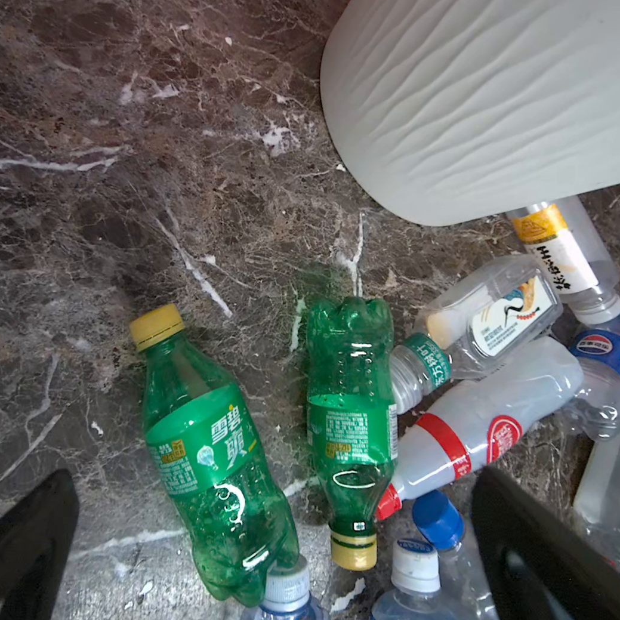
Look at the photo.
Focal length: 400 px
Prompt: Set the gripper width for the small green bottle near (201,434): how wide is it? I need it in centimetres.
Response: 5.6 centimetres

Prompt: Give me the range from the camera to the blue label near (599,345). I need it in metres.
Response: 0.379 metres

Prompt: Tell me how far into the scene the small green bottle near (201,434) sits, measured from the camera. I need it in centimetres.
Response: 21.6 centimetres

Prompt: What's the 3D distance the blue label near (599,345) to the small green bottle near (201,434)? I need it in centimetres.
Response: 38.4 centimetres

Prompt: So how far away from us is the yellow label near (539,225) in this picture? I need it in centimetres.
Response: 38.3 centimetres

